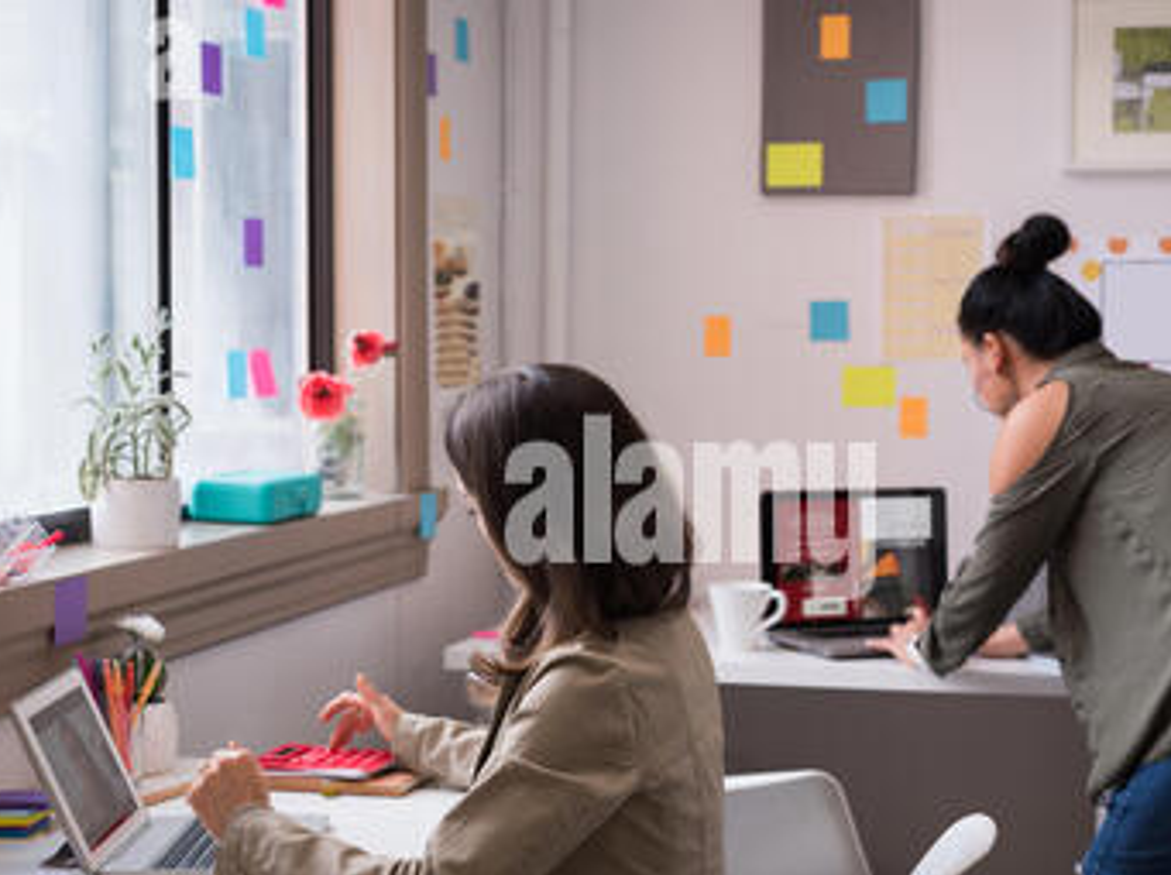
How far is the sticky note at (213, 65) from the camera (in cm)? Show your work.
Edge pixels: (211, 41), (211, 96)
True size ≈ 8.2 cm
Size in the image = 96 - 41 = 55 px
Focal length ≈ 1770 px
Depth = focal length × true size / size in the image = 1770 × 8.2 / 55 = 263.9 cm
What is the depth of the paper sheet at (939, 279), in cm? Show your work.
Edge pixels: (933, 214), (933, 359)
True size ≈ 28.2 cm
Size in the image = 359 - 214 = 145 px
Depth = focal length × true size / size in the image = 1770 × 28.2 / 145 = 344.2 cm
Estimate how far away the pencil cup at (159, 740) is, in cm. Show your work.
Edge pixels: (154, 702), (157, 775)
True size ≈ 8.6 cm
Size in the image = √((157 - 154)² + (775 - 702)²) = 73 px
Depth = focal length × true size / size in the image = 1770 × 8.6 / 73 = 208.5 cm
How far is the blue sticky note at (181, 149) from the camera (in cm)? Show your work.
Edge pixels: (182, 125), (183, 179)
True size ≈ 7.8 cm
Size in the image = √((183 - 182)² + (179 - 125)²) = 54 px
Depth = focal length × true size / size in the image = 1770 × 7.8 / 54 = 255.7 cm
